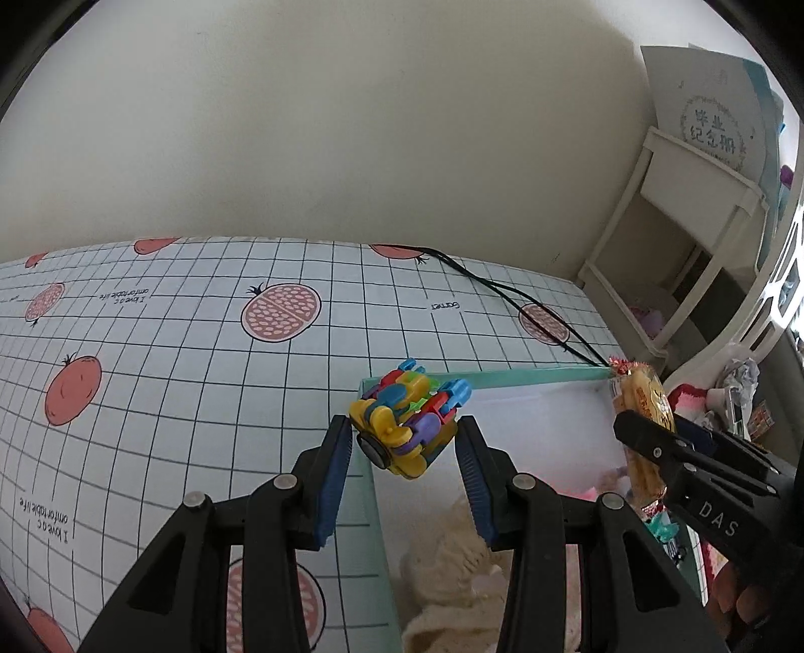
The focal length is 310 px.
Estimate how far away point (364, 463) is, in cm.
16.9
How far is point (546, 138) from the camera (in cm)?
31.2
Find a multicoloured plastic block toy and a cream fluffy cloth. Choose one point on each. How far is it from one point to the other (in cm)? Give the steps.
Multicoloured plastic block toy: pixel (403, 420), depth ~ 10.5 cm
Cream fluffy cloth: pixel (456, 579), depth ~ 10.3 cm
Offset across the image ~ 7.8 cm
Depth offset = 10.5 - 10.3 = 0.2 cm
Straight-line distance = sqrt(offset across the image**2 + depth offset**2) = sqrt(7.8**2 + 0.2**2) = 7.8 cm
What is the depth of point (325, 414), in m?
0.186
